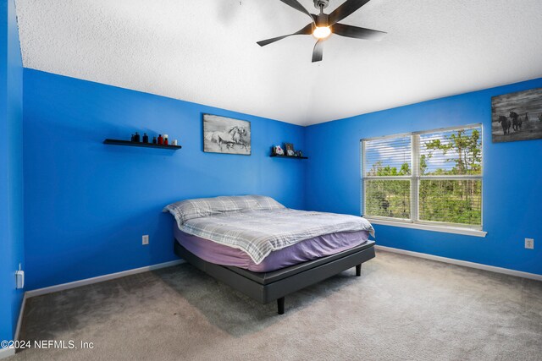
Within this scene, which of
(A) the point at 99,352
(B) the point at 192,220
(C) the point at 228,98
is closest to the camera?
(A) the point at 99,352

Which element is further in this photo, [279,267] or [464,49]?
[464,49]

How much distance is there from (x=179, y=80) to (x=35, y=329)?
9.48 feet

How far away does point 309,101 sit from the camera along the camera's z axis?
4355 mm

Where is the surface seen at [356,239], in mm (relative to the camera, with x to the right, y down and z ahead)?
(1024, 706, 2965)

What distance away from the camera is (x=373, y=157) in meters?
4.50

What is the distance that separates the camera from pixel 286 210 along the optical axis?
154 inches

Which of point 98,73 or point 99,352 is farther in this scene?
point 98,73

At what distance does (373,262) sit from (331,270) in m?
1.36

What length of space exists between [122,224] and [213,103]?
216 centimetres

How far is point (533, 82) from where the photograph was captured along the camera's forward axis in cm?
299

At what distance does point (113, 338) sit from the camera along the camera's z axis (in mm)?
1837

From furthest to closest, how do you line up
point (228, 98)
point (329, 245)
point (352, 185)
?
point (352, 185) → point (228, 98) → point (329, 245)

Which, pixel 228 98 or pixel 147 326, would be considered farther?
pixel 228 98

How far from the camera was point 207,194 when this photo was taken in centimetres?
394

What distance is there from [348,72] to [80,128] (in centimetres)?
343

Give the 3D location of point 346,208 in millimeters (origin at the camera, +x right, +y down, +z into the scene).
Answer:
(1441, 531, 4730)

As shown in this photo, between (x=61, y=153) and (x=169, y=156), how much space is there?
1187mm

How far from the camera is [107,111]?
120 inches

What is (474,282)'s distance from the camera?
9.28 ft

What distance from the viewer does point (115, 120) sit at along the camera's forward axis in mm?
3113

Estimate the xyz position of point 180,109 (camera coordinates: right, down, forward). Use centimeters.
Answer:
(-133, -105, 367)

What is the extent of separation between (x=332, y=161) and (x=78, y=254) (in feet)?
13.8
